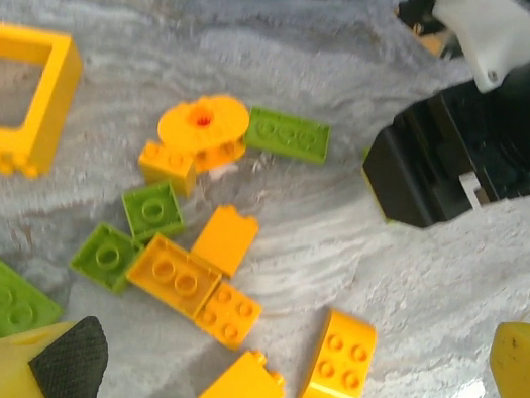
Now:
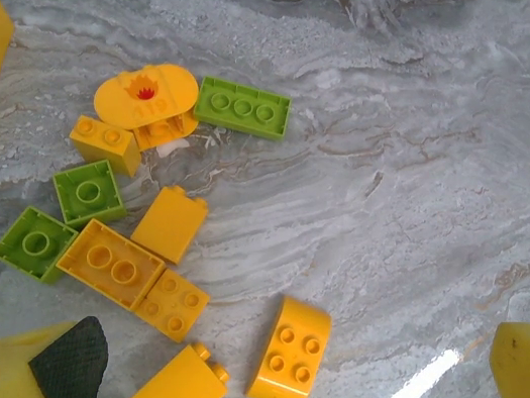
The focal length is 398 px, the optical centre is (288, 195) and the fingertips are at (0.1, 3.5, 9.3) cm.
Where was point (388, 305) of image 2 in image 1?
[427, 318]
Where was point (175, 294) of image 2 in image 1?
[230, 305]
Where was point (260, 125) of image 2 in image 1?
[302, 150]
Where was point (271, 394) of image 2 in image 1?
out of view
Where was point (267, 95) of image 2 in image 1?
[308, 123]
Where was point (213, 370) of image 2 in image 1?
[271, 374]
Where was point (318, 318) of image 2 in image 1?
[364, 328]
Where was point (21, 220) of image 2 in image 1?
[94, 235]
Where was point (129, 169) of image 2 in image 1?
[187, 190]
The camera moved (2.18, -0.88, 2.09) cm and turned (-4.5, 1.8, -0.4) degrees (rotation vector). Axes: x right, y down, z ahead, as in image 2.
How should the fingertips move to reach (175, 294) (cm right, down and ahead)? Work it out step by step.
In image 1: (230, 305)
Lens distortion: small
With the camera's turn undone = (230, 305) rotated by (4.5, -1.8, 0.4) degrees = (218, 272)
Disparity in x = 218 - 175 = 43 px
Pixels from centre = 218 - 288 = -70 px
Depth = (focal length * move right - pixels from centre * move ahead) / disparity = (398 * 2.18 - (-70) * 2.09) / 43 = (867.64 - (-146.3)) / 43 = 1013.94 / 43 = 23.6 cm
Right of the camera = (x - centre x) * depth / focal length = (175 - 288) * 23.6 / 398 = -6.7 cm
Down from the camera = (y - centre y) * depth / focal length = (294 - 195) * 23.6 / 398 = 5.9 cm
From the fingertips = (right, down, depth) - fingertips = (-6.7, 5.9, 23.6) - (0.1, 3.5, 9.3) = (-6.8, 2.4, 14.3) cm
Between the fingers? no
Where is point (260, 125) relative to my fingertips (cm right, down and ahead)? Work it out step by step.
In image 1: (302, 150)
Lens distortion: small
With the camera's turn undone = (302, 150) rotated by (4.5, -1.8, 0.4) degrees = (290, 118)
Disparity in x = 290 - 260 = 30 px
Pixels from centre = 290 - 288 = 2 px
Depth = (focal length * move right - pixels from centre * move ahead) / disparity = (398 * 2.18 - 2 * 2.09) / 30 = (867.64 - 4.18) / 30 = 863.46 / 30 = 28.8 cm
Right of the camera = (x - centre x) * depth / focal length = (260 - 288) * 28.8 / 398 = -2.0 cm
Down from the camera = (y - centre y) * depth / focal length = (125 - 195) * 28.8 / 398 = -5.1 cm
From the fingertips = (right, down, depth) - fingertips = (-2.0, -5.1, 28.8) - (0.1, 3.5, 9.3) = (-2.1, -8.6, 19.5) cm
Between the fingers? no
